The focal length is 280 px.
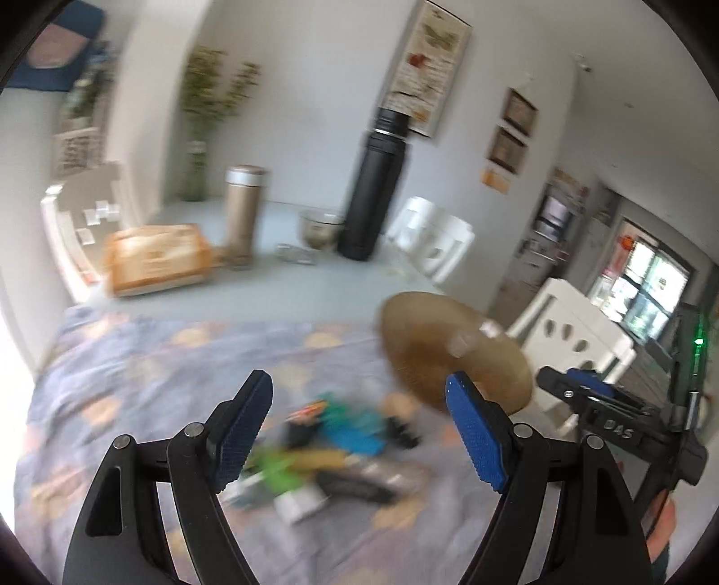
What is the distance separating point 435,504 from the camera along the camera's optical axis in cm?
22.7

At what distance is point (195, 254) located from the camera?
39.5cm

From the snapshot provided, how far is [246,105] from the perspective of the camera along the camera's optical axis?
719mm

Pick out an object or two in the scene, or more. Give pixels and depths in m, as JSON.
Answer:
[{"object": "table", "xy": [148, 387], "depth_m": 0.237}, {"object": "gold bottle", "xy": [243, 216], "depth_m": 0.460}]

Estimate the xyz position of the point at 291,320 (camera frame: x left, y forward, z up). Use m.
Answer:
(0.102, 0.428, -0.031)

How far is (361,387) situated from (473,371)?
21.3 centimetres

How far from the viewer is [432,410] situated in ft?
1.14

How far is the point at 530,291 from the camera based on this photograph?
12.951 feet

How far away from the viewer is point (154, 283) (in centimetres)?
35.9

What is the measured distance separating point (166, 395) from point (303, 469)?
0.561 ft

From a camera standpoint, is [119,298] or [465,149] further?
[465,149]

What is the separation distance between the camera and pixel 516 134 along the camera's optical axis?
109.5 cm

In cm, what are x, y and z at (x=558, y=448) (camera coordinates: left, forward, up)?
(-6.5, 6.1, -4.7)

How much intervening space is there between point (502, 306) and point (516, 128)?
8.426 feet

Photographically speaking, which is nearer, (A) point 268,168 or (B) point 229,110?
(B) point 229,110

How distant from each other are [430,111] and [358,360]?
1.06 m

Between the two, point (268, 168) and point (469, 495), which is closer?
point (469, 495)

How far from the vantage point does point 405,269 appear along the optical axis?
76.0cm
